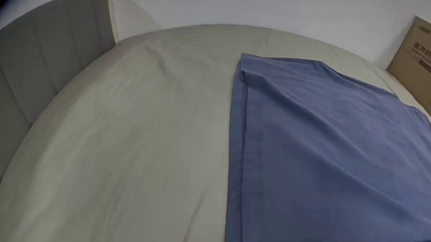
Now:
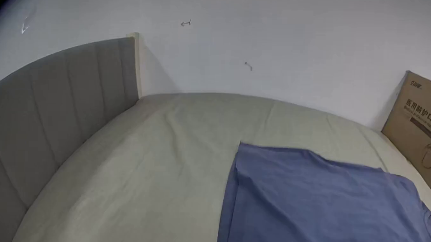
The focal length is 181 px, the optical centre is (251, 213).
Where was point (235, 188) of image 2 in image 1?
[245, 88]
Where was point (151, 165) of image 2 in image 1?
[134, 84]
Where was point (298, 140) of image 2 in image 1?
[304, 56]
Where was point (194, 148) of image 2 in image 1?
[186, 61]
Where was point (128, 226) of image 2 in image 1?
[106, 146]
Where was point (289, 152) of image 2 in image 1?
[299, 62]
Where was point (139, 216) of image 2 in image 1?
[120, 131]
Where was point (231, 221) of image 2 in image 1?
[244, 119]
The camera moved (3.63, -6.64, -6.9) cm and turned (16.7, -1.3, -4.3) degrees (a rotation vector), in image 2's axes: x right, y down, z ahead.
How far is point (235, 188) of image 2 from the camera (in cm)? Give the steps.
In image 1: (245, 88)
Lens distortion: too large to triangulate
Estimated depth ~ 35.1 cm
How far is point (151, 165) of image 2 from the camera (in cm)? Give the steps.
In image 1: (134, 84)
Lens distortion: too large to triangulate
Estimated depth ~ 36.3 cm
